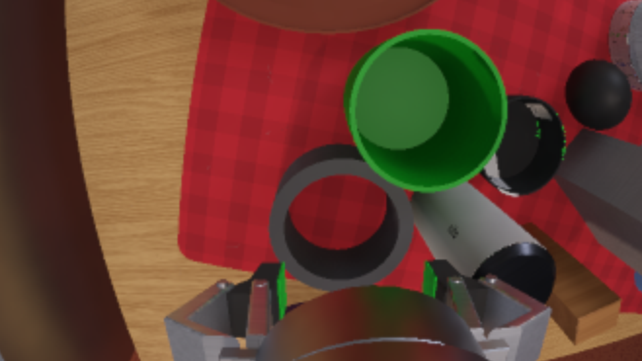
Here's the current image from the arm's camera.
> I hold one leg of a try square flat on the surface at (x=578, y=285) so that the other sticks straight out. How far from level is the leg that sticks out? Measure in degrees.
0
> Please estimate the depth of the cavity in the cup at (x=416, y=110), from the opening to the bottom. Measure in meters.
0.082
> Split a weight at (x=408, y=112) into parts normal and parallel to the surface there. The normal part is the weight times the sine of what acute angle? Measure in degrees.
90
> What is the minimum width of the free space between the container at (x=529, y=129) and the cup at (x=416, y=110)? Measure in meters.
0.015
